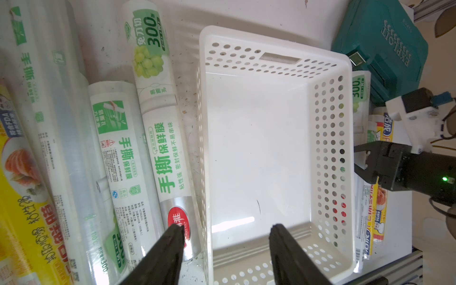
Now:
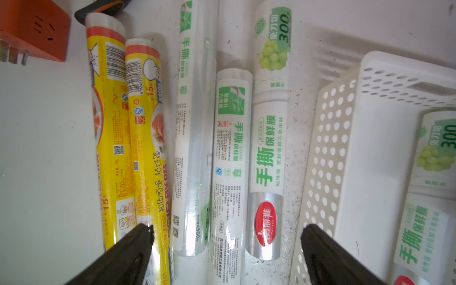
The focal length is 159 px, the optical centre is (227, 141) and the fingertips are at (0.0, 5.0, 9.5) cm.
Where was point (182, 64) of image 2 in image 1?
[28, 86]
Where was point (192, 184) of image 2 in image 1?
[82, 219]
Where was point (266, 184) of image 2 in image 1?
[170, 190]
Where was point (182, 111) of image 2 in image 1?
[44, 142]
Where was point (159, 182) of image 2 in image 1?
[38, 230]
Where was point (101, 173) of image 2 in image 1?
out of view
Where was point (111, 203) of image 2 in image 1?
out of view
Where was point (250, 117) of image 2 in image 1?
[140, 128]
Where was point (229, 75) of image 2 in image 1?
[100, 90]
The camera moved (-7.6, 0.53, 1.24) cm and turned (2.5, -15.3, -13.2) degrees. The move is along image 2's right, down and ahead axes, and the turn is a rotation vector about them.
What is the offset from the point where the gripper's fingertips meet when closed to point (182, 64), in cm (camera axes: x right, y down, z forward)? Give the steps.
Match in image 1: (28, 86)
Lens distortion: small
With the camera's turn undone = (28, 86) rotated by (-2.5, 15.3, 13.2) degrees = (125, 75)
Parallax in x = 125 − 182 = -57 px
Pixels from centre = 125 − 227 = -102 px
Depth = (focal length × move right − pixels from centre × move ahead) ÷ parallax = (159 × (-7.6) − (-102) × 1.24) ÷ (-57) = (-1208.4 − (-126.48)) ÷ (-57) = -1081.92 ÷ (-57) = 19.0 cm
Right of the camera ≈ -5.4 cm
Down from the camera ≈ -8.6 cm
Offset = (right, down, depth) − fingertips = (-5.4, -8.6, 19.0) − (0.0, 5.0, 9.5) = (-5.4, -13.6, 9.5) cm
Between the fingers? no
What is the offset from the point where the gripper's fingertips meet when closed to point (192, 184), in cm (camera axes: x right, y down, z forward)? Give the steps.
Match in image 1: (82, 219)
Lens distortion: small
With the camera's turn undone = (82, 219) rotated by (-2.5, 15.3, 13.2) degrees = (133, 187)
Parallax in x = 133 − 192 = -59 px
Pixels from centre = 133 − 227 = -94 px
Depth = (focal length × move right − pixels from centre × move ahead) ÷ parallax = (159 × (-7.6) − (-94) × 1.24) ÷ (-59) = (-1208.4 − (-116.56)) ÷ (-59) = -1091.84 ÷ (-59) = 18.5 cm
Right of the camera ≈ -4.0 cm
Down from the camera ≈ 4.7 cm
Offset = (right, down, depth) − fingertips = (-4.0, 4.7, 18.5) − (0.0, 5.0, 9.5) = (-4.0, -0.3, 9.0) cm
Between the fingers? no
